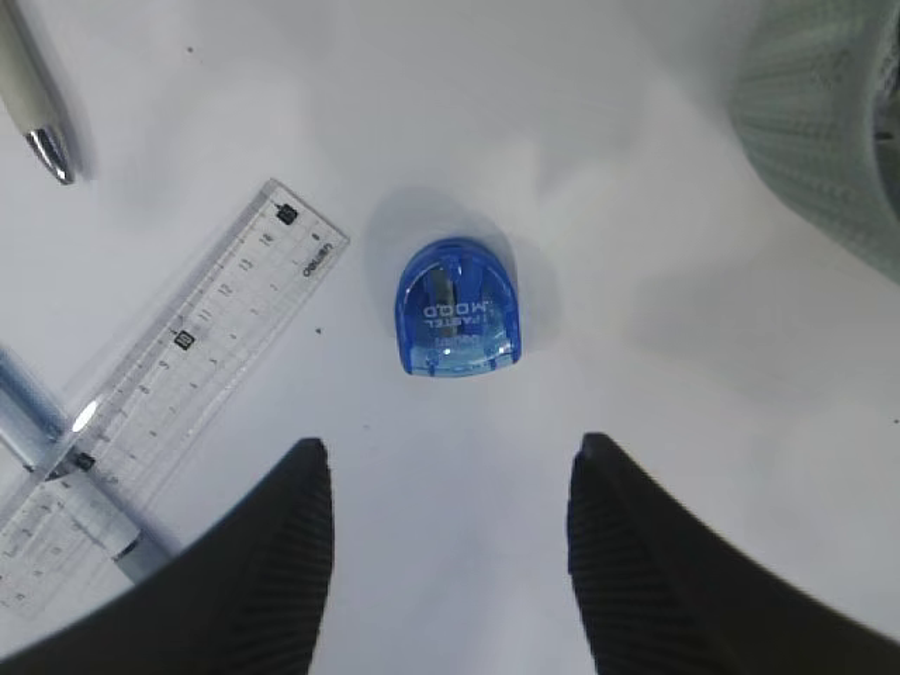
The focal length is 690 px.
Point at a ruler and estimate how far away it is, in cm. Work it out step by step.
Pixel: (132, 436)
Edges: (112, 371), (194, 436)
Apparent size = sqrt((194 - 112)^2 + (436 - 371)^2) = 105 px
Real size ≈ 3.2 cm
Depth = focal length * real size / apparent size = 690 * 3.2 / 105 = 21.0 cm
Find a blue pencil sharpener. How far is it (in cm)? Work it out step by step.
Pixel: (457, 305)
Edges: (396, 314), (516, 301)
Apparent size = sqrt((516 - 396)^2 + (314 - 301)^2) = 121 px
Real size ≈ 3.5 cm
Depth = focal length * real size / apparent size = 690 * 3.5 / 121 = 20.0 cm
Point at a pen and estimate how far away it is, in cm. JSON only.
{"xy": [30, 104], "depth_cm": 19.1}
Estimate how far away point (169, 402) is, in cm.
22.1
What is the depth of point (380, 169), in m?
0.204
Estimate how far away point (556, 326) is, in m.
0.217
